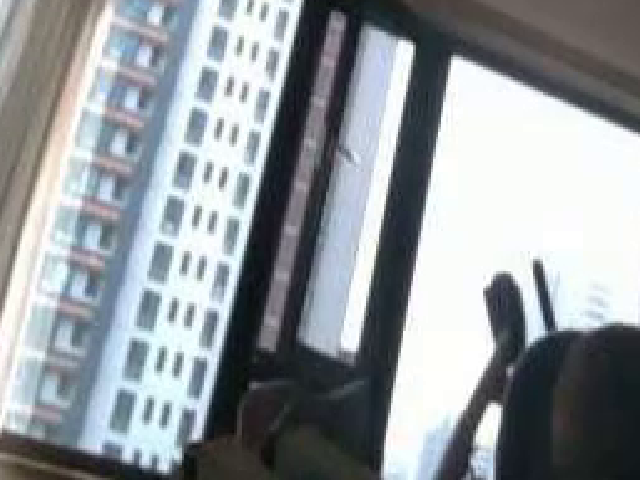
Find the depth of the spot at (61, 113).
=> Somewhere near 10.8 ft.
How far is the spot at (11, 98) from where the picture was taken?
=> The depth is 10.8 ft.
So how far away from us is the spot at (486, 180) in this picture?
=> Estimated at 12.4 ft.
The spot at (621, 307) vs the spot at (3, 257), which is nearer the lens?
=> The spot at (3, 257) is closest.
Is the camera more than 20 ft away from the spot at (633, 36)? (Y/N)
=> N
